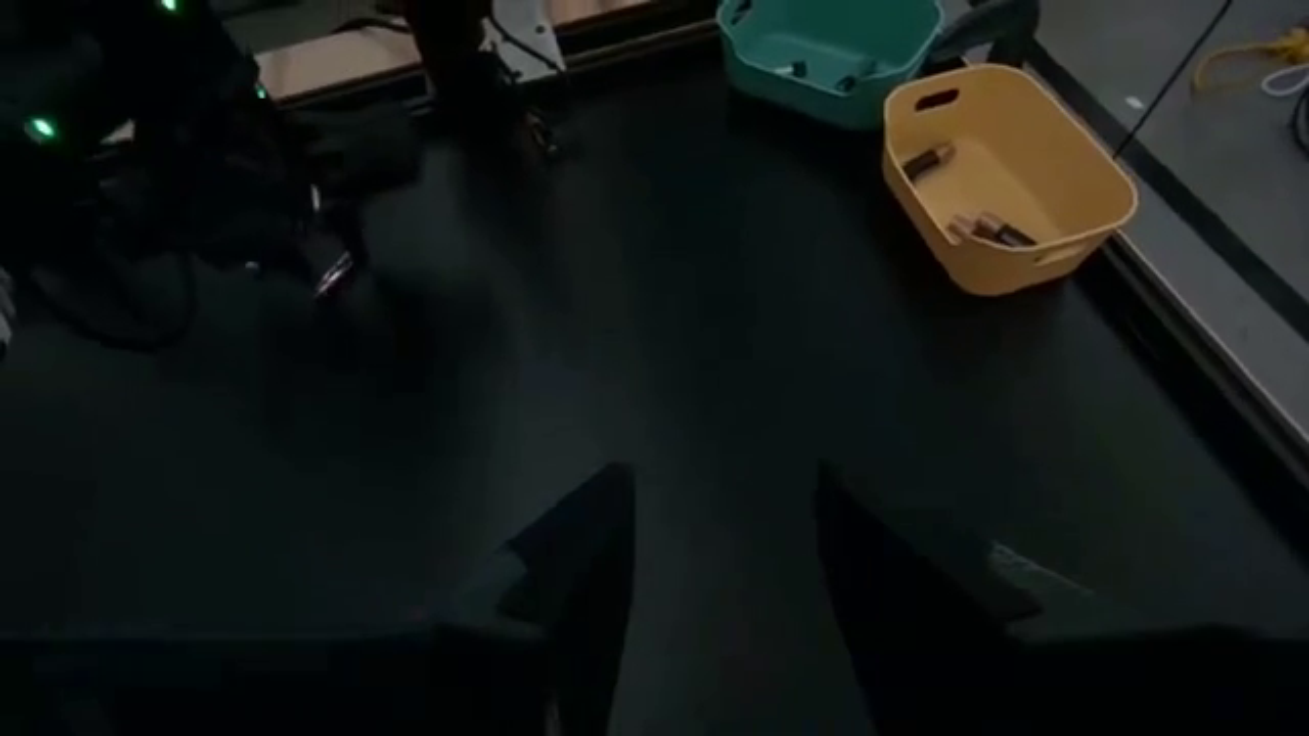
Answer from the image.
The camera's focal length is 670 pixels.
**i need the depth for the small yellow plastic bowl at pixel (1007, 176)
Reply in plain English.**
The distance from the camera to the small yellow plastic bowl at pixel (1007, 176) is 0.463 m.

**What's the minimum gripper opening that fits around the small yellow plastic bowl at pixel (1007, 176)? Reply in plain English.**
The estimated width of the small yellow plastic bowl at pixel (1007, 176) is 0.122 m.

